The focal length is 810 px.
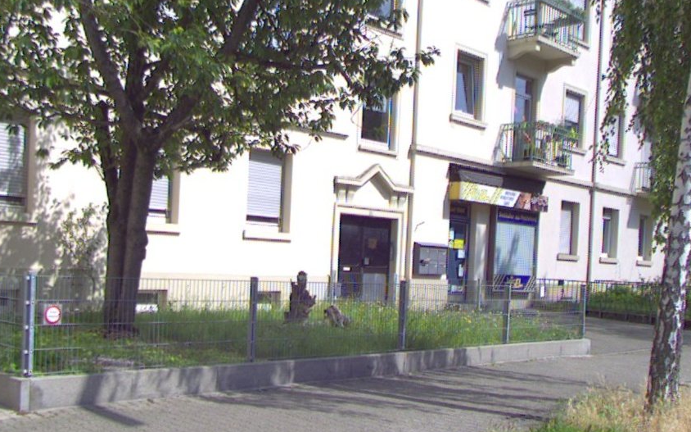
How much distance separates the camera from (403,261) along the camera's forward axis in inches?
777

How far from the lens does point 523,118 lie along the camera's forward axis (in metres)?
22.3

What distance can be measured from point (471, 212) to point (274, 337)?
12.9 meters

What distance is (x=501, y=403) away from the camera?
27.4 ft

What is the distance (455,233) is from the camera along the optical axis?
2162 cm

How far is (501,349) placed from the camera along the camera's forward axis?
11796 mm

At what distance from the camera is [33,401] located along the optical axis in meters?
6.47

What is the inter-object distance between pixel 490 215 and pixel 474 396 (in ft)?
46.1

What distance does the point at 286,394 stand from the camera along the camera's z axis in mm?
7920

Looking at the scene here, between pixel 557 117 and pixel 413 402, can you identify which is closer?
pixel 413 402

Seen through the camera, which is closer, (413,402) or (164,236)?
(413,402)

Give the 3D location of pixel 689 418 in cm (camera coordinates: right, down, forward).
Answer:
(288, 164, 698)

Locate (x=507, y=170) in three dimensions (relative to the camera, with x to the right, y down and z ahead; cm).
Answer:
(435, -114, 2267)

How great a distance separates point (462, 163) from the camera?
21.1 m

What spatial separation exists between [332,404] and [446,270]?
13.3 m

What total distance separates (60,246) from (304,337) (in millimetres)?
5492

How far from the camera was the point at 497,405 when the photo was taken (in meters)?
8.29

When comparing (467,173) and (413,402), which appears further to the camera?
(467,173)

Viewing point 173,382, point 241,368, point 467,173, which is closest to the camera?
point 173,382

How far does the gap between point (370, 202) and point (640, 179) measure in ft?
46.0

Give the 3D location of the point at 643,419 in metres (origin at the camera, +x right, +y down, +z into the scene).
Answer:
(2.62, 1.73, 7.29)

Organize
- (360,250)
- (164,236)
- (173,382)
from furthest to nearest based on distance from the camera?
(360,250)
(164,236)
(173,382)

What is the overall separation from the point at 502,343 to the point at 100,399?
21.4 ft
